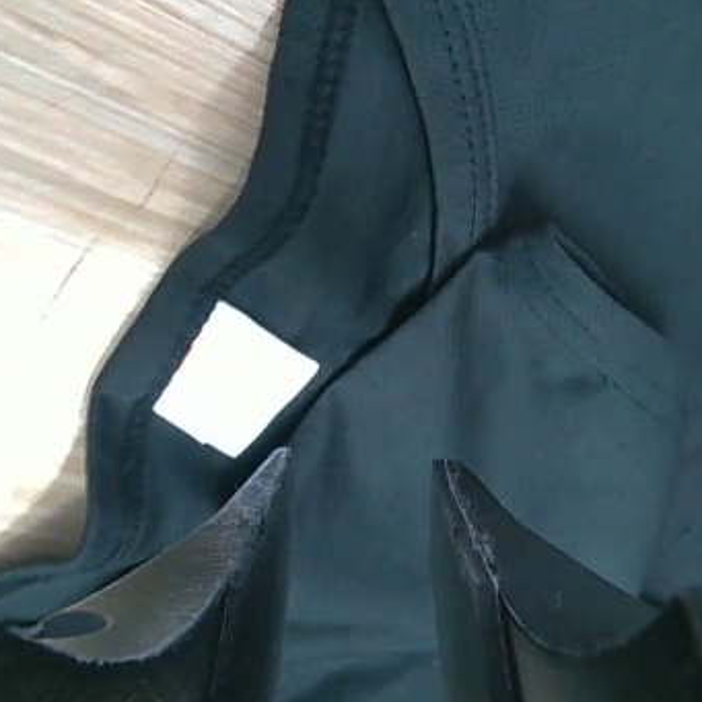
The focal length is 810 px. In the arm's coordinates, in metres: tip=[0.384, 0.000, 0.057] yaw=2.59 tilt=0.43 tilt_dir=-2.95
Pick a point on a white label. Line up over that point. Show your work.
White label: at (239, 375)
Where the gripper would land: (311, 353)
Error right in the picture: about -0.016 m
Error up in the picture: about -0.002 m
Picture right, in the arm's axes = (cos(yaw), sin(yaw)) = (cos(2.59), sin(2.59)) = (-0.852, 0.524)
Picture up, in the arm's axes = (-sin(yaw), cos(yaw)) = (-0.524, -0.852)
Move = error right * picture right + error up * picture up = -0.016 * (-0.852, 0.524) + (-0.002) * (-0.524, -0.852) = (0.015, -0.007) m
Goal = tip + move = (0.384, 0.000) + (0.015, -0.007) = (0.399, -0.007) m
Distance to move = sqrt(0.015^2 + (-0.007)^2) = 0.017 m
Already lined up (within 0.02 m)? 0.017 < 0.02, so yes
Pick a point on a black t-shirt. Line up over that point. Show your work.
Black t-shirt: at (637, 215)
Where the gripper would land: (311, 353)
Error right in the picture: about 0.083 m
Error up in the picture: about 0.022 m
Picture right, in the arm's axes = (cos(yaw), sin(yaw)) = (cos(2.59), sin(2.59)) = (-0.852, 0.524)
Picture up, in the arm's axes = (-sin(yaw), cos(yaw)) = (-0.524, -0.852)
Move = error right * picture right + error up * picture up = 0.083 * (-0.852, 0.524) + 0.022 * (-0.524, -0.852) = (-0.082, 0.025) m
Goal = tip + move = (0.384, 0.000) + (-0.082, 0.025) = (0.302, 0.025) m
Distance to move = sqrt((-0.082)^2 + 0.025^2) = 0.086 m
Already lined up (within 0.02 m)? 0.086 >= 0.02, so no
